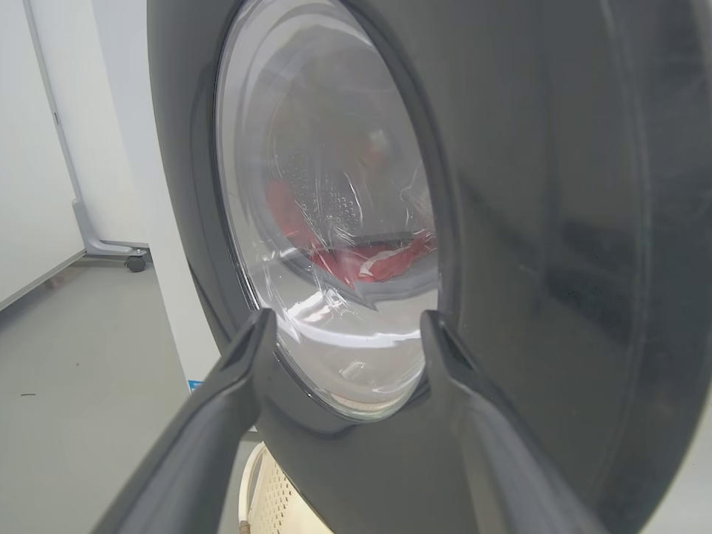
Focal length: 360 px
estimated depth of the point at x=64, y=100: 91.4 cm
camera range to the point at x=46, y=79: 88.8 cm
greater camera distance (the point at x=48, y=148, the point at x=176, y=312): The point at x=48, y=148
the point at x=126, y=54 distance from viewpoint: 35.5 cm
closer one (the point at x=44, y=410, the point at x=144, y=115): The point at x=144, y=115
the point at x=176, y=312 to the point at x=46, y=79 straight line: 83.0 cm
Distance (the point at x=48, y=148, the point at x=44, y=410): 71.5 cm
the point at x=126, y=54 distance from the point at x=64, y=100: 79.4 cm
